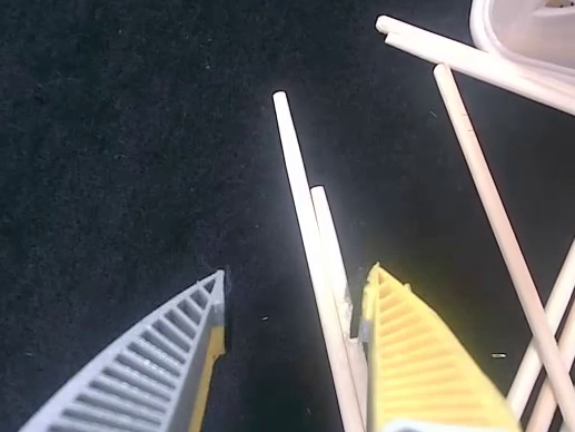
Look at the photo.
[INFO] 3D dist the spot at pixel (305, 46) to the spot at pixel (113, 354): 5in
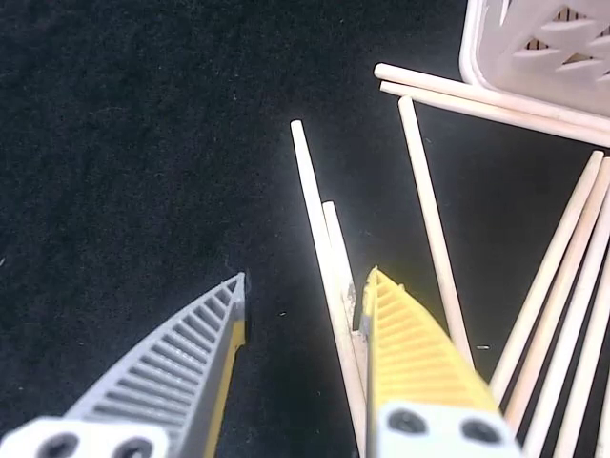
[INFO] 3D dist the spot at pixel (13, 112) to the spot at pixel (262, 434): 6in
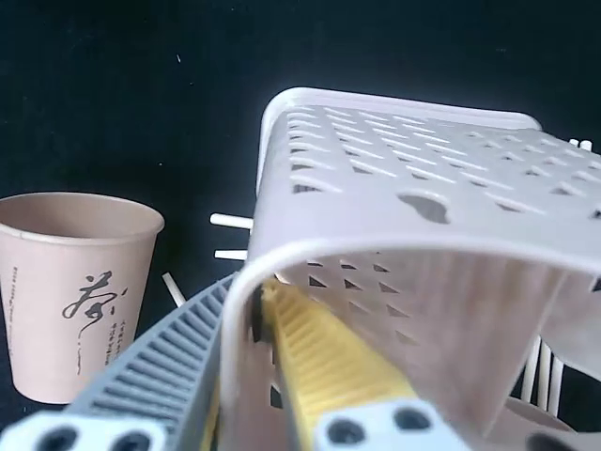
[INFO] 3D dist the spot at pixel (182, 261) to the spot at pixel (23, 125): 4in
